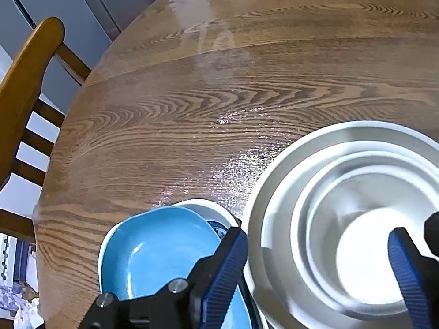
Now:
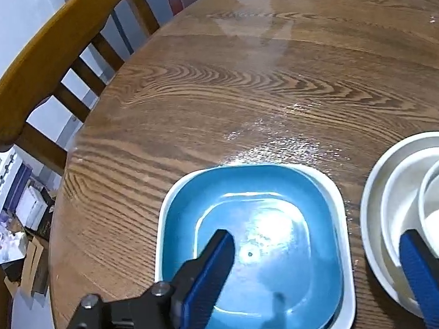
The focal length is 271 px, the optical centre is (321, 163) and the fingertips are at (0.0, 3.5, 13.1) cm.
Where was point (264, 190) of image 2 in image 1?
[173, 232]
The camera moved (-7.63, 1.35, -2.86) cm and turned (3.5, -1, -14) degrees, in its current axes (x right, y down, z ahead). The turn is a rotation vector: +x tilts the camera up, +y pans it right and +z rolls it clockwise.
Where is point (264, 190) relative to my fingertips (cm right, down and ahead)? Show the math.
Match in image 1: (173, 232)
Lens distortion: too large to triangulate
Depth ≈ 20.8 cm
Right of the camera = (x - centre x) × depth / focal length = (264 - 321) × 20.8 / 271 = -4.4 cm
Down from the camera = (y - centre y) × depth / focal length = (190 - 163) × 20.8 / 271 = 2.1 cm
Offset = (right, down, depth) - fingertips = (-4.4, 2.1, 20.8) - (0.0, 3.5, 13.1) = (-4.4, -1.4, 7.7) cm
Between the fingers? no
